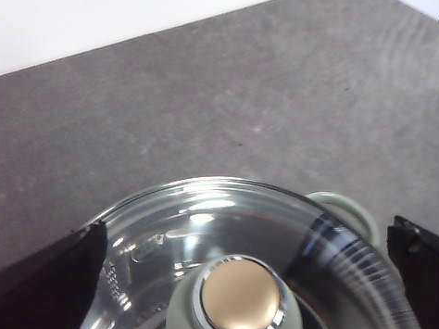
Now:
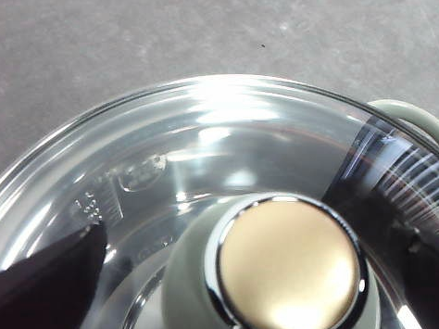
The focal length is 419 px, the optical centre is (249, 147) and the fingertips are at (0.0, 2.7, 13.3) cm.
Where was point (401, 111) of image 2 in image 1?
[333, 200]
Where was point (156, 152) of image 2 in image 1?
[158, 232]
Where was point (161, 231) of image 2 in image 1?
[160, 295]
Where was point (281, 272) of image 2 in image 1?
[236, 299]
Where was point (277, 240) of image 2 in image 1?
[234, 282]
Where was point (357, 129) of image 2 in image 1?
[301, 214]
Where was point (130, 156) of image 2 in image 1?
[139, 236]
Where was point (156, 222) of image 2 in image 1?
[156, 286]
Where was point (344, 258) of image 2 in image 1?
[272, 290]
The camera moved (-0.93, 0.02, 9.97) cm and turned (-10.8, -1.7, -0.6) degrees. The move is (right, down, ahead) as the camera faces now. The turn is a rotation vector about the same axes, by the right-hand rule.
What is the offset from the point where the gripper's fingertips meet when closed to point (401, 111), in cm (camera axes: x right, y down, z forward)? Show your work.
Match in image 1: (333, 200)
Lens distortion: small
Without the rotation = (333, 200) rotated by (10.8, 1.7, 0.6) degrees = (345, 122)
Disparity in x = 345 − 401 = -56 px
Pixels from centre = 345 − 249 = 96 px
Depth = (focal length × move right − pixels from centre × move ahead) ÷ disparity = (419 × (-0.93) − 96 × 9.97) ÷ (-56) = (-389.67 − 957.12) ÷ (-56) = -1346.79 ÷ (-56) = 24.0 cm
Right of the camera = (x − centre x) × depth ÷ focal length = (401 − 249) × 24.0 ÷ 419 = 8.7 cm
Down from the camera = (y − centre y) × depth ÷ focal length = (111 − 147) × 24.0 ÷ 419 = -2.1 cm
From the fingertips = (right, down, depth) − fingertips = (8.7, -2.1, 24.0) − (0.0, 2.7, 13.3) = (8.7, -4.8, 10.7) cm
Would the fingertips close on that exact spot? no
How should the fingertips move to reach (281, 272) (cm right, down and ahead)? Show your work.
Match in image 1: (236, 299)
Lens distortion: small
Without the rotation = (236, 299) rotated by (10.8, 1.7, 0.6) degrees = (248, 214)
Disparity in y = 214 − 272 = -58 px
Pixels from centre = 214 − 147 = 67 px
Depth = (focal length × move down − pixels from centre × move ahead) ÷ disparity = (419 × 0.02 − 67 × 9.97) ÷ (-58) = (8.38 − 667.99) ÷ (-58) = -659.61 ÷ (-58) = 11.4 cm
Right of the camera = (x − centre x) × depth ÷ focal length = (281 − 249) × 11.4 ÷ 419 = 0.9 cm
Down from the camera = (y − centre y) × depth ÷ focal length = (272 − 147) × 11.4 ÷ 419 = 3.4 cm
From the fingertips = (right, down, depth) − fingertips = (0.9, 3.4, 11.4) − (0.0, 2.7, 13.3) = (0.9, 0.7, -1.9) cm
Would the fingertips close on that exact spot? yes
